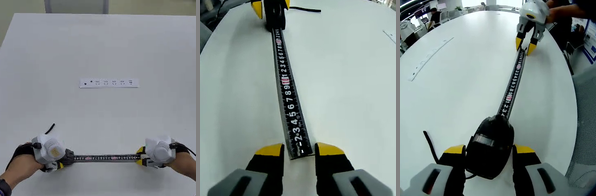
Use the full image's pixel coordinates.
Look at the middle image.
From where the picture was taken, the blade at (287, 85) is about 0.158m away.
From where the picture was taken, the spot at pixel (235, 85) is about 0.173m away.
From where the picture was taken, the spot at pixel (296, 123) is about 0.132m away.
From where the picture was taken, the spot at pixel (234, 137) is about 0.136m away.
